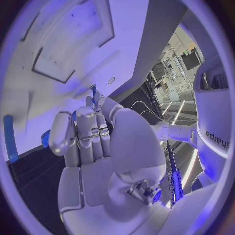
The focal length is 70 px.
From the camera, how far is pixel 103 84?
156 mm

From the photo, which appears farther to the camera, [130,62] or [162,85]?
[162,85]

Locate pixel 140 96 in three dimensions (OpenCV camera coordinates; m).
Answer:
(0.267, -0.174, 0.654)

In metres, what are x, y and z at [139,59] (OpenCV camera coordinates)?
(0.070, -0.133, 0.155)

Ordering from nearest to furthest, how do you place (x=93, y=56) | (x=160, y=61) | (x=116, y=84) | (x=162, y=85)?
(x=93, y=56), (x=116, y=84), (x=160, y=61), (x=162, y=85)

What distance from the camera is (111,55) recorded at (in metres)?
0.09

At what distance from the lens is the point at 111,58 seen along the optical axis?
9.5cm

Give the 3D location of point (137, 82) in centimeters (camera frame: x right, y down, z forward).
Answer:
(15.3, -18.7, 41.3)

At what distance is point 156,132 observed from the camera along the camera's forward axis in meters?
0.40

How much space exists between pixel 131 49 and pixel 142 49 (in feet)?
0.14

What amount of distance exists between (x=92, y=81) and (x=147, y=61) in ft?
0.69

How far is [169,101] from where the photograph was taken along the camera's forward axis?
3.39m

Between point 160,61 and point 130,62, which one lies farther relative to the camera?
point 160,61

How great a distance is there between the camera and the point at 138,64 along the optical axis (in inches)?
7.10

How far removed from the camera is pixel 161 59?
1.16m

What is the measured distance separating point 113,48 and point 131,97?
0.61 metres

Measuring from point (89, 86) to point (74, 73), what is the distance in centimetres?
5.1

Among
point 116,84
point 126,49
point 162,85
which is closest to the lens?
point 126,49

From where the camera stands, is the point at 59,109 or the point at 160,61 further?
the point at 160,61

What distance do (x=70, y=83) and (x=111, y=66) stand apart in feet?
0.26

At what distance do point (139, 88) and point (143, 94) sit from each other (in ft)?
0.21

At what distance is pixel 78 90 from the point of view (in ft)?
0.36

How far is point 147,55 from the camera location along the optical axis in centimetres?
15.2
